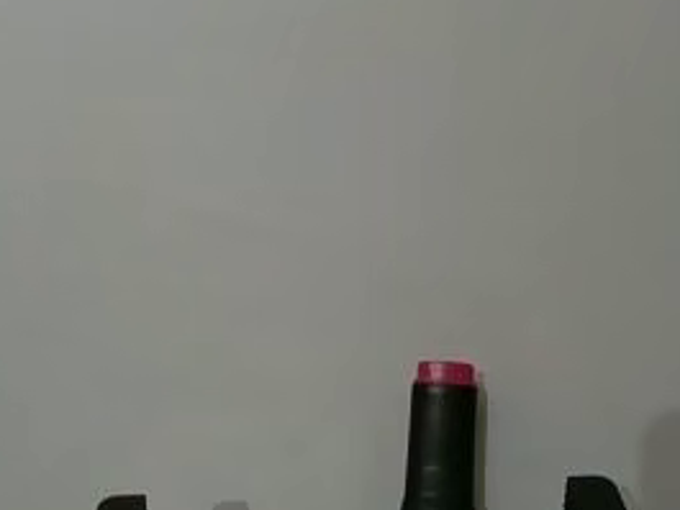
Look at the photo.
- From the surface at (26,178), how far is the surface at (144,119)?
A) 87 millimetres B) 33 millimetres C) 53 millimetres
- B
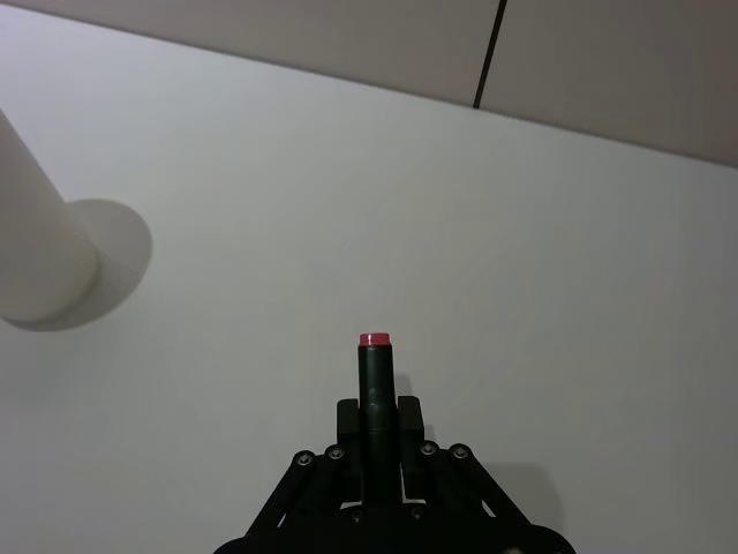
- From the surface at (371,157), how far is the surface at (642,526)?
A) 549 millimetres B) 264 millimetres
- B
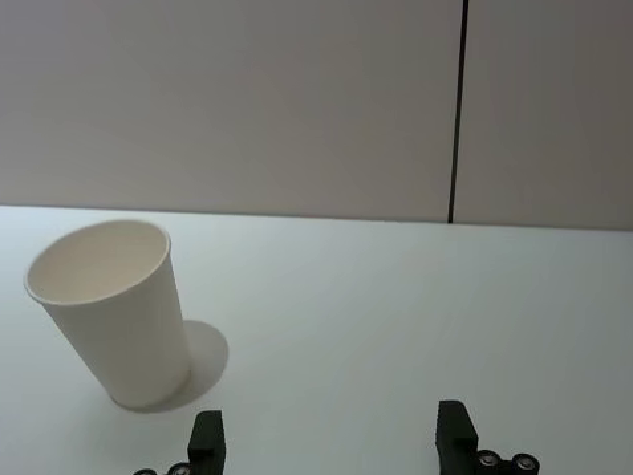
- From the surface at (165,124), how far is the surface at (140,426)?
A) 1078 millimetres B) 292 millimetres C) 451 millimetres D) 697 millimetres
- B
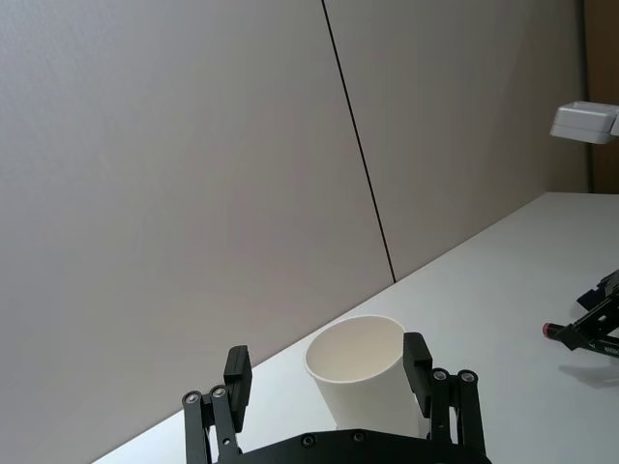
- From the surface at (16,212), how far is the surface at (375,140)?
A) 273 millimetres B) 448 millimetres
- B
